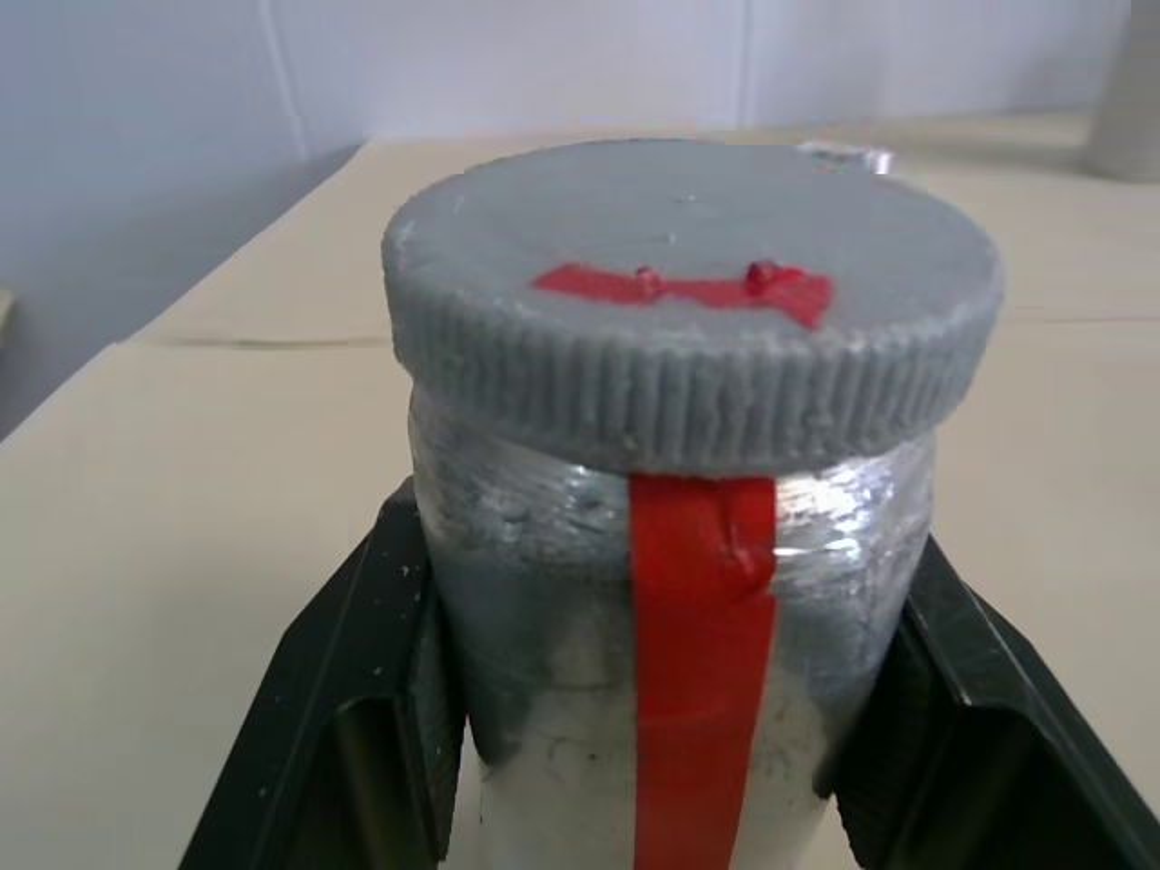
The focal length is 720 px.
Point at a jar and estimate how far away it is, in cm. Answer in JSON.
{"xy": [662, 307], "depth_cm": 5.3}
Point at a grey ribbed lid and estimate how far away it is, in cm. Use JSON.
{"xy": [763, 207], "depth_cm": 6.6}
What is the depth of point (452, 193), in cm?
6.7
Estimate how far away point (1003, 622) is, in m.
0.063
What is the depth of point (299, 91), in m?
0.660
